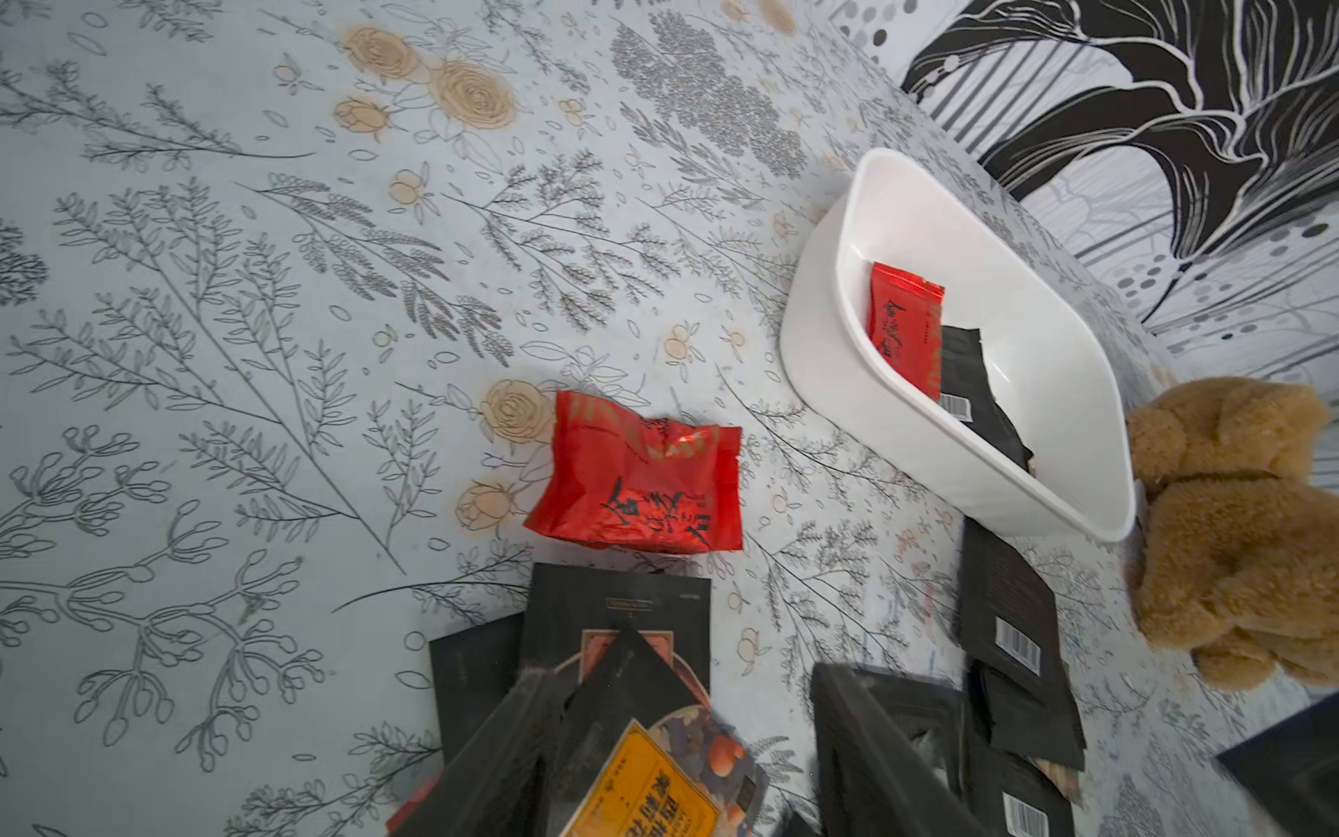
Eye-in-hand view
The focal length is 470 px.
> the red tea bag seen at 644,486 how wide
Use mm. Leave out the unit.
58
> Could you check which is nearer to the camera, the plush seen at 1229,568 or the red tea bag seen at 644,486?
red tea bag
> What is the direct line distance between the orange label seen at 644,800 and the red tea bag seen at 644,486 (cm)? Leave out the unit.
10.1
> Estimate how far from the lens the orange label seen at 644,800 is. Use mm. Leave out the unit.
160
